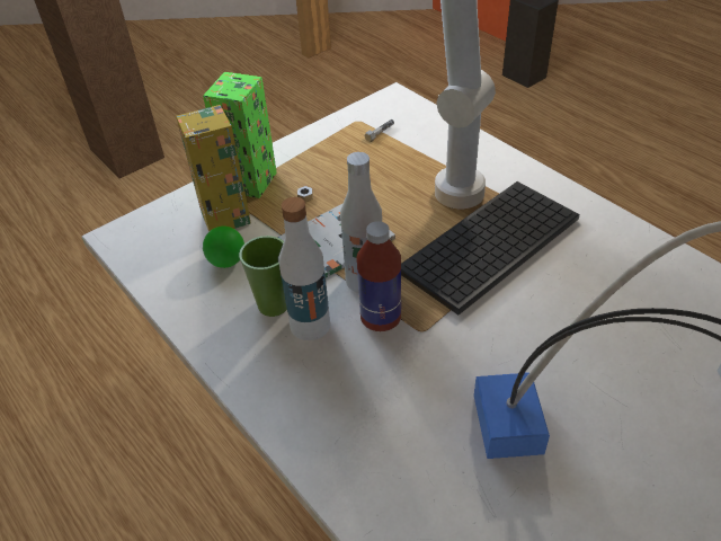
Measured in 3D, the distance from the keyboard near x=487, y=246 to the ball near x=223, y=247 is 41.4 cm.
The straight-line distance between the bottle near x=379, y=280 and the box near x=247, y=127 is 38.3 cm.
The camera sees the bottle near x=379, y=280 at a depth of 96.0 cm.
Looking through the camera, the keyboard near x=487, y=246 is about 112.9 cm away.
